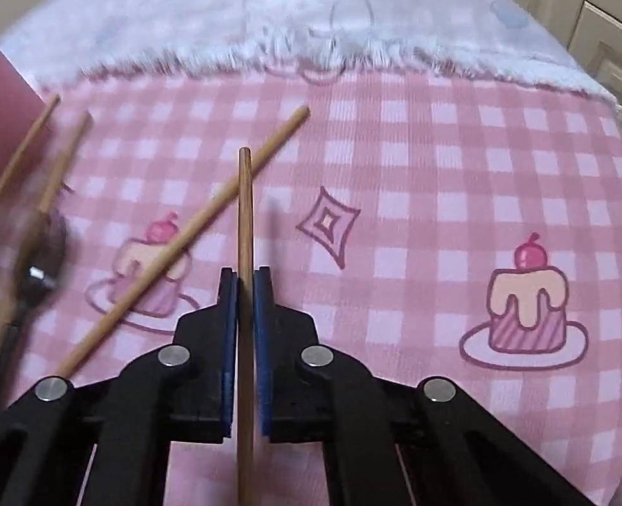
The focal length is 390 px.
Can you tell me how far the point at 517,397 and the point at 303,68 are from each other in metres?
0.181

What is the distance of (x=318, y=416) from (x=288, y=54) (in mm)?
177

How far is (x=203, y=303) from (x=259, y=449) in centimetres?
6.1

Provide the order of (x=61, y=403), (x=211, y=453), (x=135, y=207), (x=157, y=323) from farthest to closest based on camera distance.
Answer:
(x=135, y=207), (x=157, y=323), (x=211, y=453), (x=61, y=403)

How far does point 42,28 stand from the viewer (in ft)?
0.828

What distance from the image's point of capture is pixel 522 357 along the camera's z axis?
0.127m

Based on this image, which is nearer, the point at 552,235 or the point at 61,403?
the point at 61,403

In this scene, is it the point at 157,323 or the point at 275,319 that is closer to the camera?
the point at 275,319

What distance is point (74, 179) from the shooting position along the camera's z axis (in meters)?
0.181

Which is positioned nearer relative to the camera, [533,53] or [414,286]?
[414,286]

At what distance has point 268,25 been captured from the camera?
196 millimetres

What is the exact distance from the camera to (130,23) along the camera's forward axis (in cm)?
22.4

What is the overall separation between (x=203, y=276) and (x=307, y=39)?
0.133 metres

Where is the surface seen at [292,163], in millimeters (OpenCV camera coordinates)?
(-8, -39, 169)

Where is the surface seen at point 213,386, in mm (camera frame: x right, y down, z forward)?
(-19, 29, 79)

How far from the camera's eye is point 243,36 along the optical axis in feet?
0.647

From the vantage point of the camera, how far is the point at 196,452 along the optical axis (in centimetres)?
12.8

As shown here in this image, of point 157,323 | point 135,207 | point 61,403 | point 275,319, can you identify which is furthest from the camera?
point 135,207

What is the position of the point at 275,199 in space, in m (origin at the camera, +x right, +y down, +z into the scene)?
(-0.015, -0.022, 0.163)

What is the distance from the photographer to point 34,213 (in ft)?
0.573

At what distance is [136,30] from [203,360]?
0.239 meters

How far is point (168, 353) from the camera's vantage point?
82 millimetres

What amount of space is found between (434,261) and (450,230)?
0.58 inches
